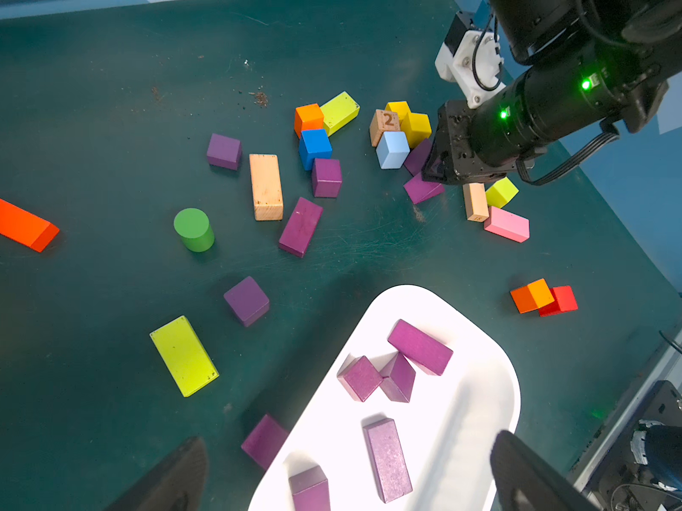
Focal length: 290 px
- How far are you from the purple cube at (247, 299)? Measure from the fingertips.
[A] 3.7 inches
[B] 7.4 inches
[C] 29.4 inches
[D] 14.7 inches
- [B] 7.4 inches
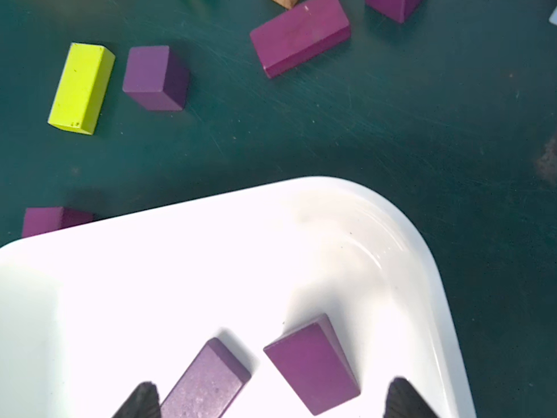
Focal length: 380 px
- How far are you from the oblong purple brick at (311, 27)? Measure from the fingertips.
[A] 4.7 inches
[B] 8.2 inches
- [B] 8.2 inches
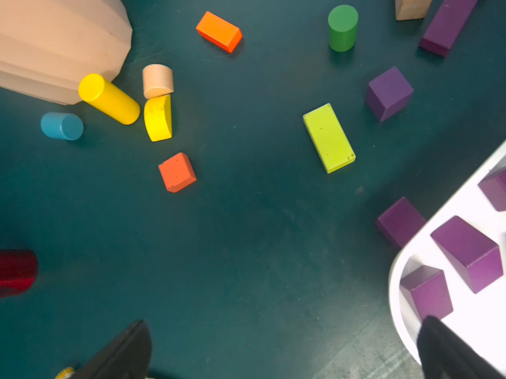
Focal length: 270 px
- How far are you from the purple cube at (470, 250)? Measure from the fingertips.
[A] 7.6 inches
[B] 4.7 inches
- [A] 7.6 inches
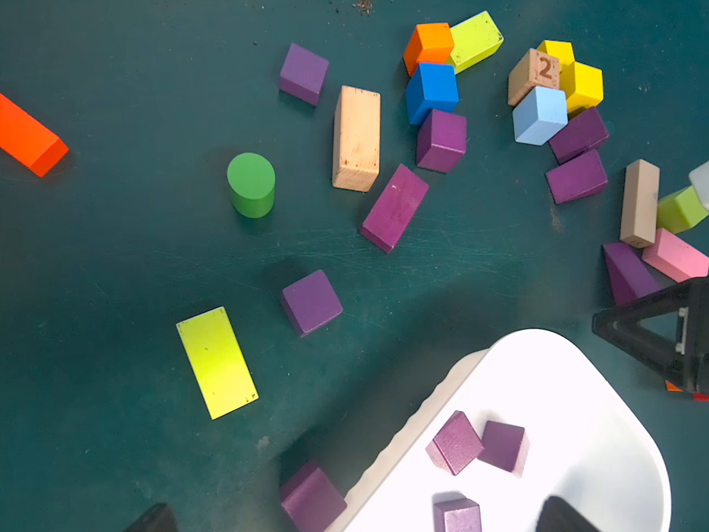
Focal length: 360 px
- How far are you from the small dark purple matte brick at (314, 505)? Measure from the fingertips.
[A] 2.0 inches
[B] 8.7 inches
[C] 5.3 inches
[D] 3.2 inches
- [C] 5.3 inches
